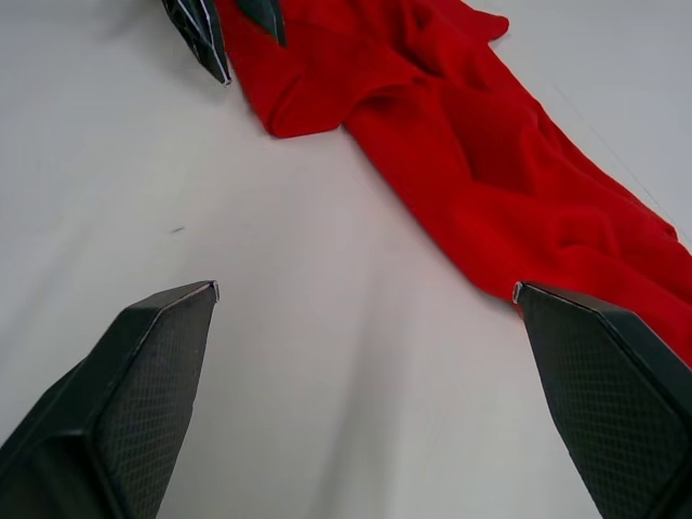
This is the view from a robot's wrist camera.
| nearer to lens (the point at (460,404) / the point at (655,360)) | the point at (655,360) |
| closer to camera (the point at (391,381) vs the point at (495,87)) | the point at (391,381) |
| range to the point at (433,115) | 9 in |
